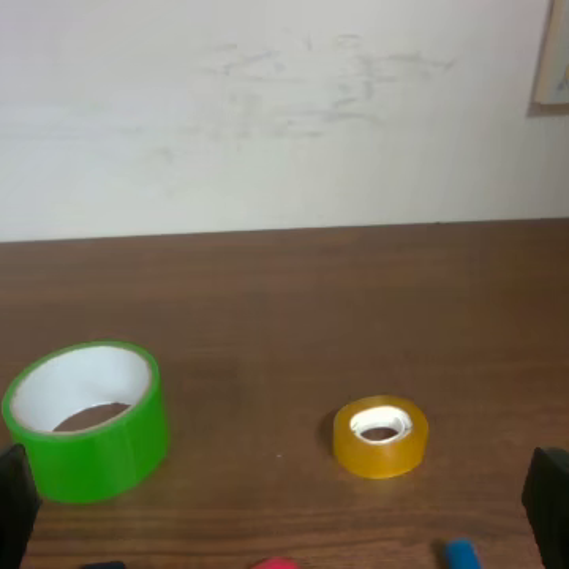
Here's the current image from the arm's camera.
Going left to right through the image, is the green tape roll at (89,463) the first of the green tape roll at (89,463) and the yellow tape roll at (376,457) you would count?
yes

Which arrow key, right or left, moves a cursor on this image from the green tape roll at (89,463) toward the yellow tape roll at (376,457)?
right

